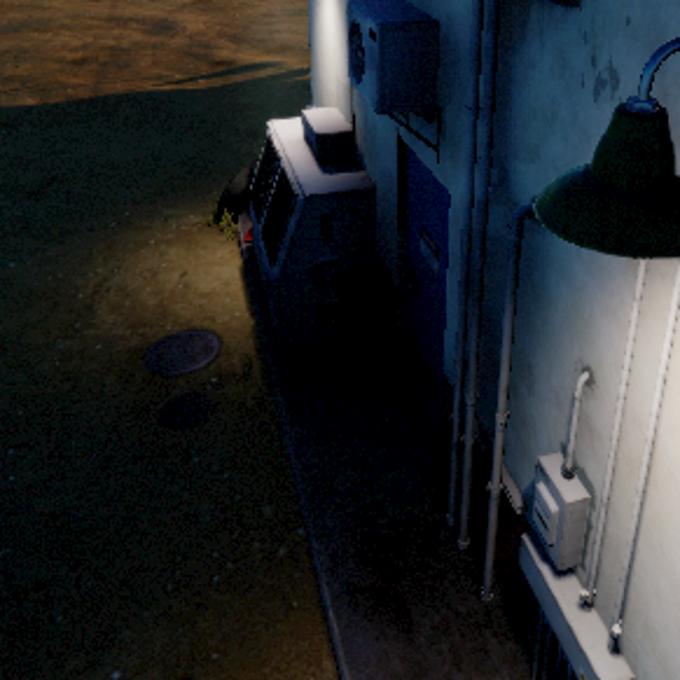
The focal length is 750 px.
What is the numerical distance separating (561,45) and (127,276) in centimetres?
652

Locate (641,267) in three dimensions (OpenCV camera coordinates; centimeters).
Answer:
(107, -25, 254)

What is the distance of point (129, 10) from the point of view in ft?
68.0

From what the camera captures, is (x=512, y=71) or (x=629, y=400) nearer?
(x=629, y=400)

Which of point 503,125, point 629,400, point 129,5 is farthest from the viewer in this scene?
point 129,5

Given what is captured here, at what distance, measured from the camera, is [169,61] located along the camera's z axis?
16.3 metres

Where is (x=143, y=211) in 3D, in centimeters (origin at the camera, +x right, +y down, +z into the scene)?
(-251, -172, 995)

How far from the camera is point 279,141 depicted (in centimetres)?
730

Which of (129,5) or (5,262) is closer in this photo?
(5,262)

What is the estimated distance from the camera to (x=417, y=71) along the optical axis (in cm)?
419

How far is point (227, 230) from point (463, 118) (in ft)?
17.9

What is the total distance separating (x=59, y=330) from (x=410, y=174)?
4.11 meters

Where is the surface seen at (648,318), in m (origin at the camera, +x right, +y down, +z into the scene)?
(1.13, -0.08, 2.65)

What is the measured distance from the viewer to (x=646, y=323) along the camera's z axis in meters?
2.67

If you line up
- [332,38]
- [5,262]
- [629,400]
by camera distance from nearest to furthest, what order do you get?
[629,400] → [332,38] → [5,262]

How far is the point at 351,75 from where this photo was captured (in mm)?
4781

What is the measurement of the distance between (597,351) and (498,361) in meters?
1.15

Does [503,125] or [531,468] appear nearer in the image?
[503,125]

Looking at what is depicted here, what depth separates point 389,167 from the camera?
19.2 feet

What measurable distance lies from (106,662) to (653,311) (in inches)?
150

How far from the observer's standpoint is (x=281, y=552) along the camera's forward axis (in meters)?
5.39

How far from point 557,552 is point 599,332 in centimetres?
114

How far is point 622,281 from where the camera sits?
9.09ft
